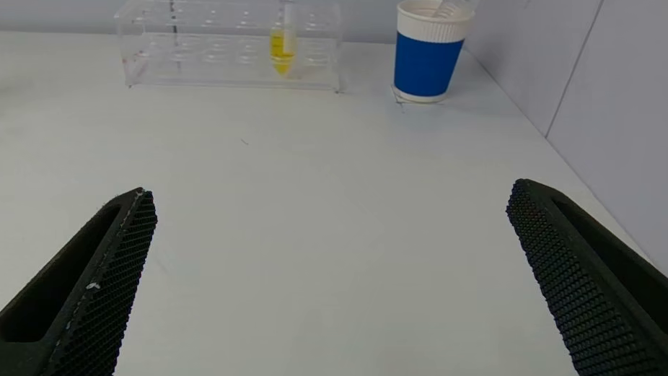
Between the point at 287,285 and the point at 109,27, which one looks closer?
the point at 287,285

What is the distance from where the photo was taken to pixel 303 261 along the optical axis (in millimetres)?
307

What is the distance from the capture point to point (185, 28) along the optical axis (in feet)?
2.19

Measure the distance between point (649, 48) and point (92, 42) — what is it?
608mm

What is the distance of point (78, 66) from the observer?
0.55 metres

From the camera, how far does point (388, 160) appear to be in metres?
0.42

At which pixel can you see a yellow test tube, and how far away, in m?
(283, 42), 0.509 m

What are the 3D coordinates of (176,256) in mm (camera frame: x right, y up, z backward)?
(-104, -45, -300)

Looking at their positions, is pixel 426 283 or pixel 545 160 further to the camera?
pixel 545 160

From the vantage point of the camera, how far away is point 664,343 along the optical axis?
7.7cm

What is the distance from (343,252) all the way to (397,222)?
55 mm

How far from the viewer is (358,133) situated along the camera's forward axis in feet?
1.50

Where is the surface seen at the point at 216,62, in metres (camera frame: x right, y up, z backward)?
(-0.134, 0.141, -0.531)

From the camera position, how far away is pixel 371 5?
676mm

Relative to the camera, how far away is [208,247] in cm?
30.9

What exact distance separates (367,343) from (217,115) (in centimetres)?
29.5

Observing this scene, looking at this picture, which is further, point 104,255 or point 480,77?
point 480,77

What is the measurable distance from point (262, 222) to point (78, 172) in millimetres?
163
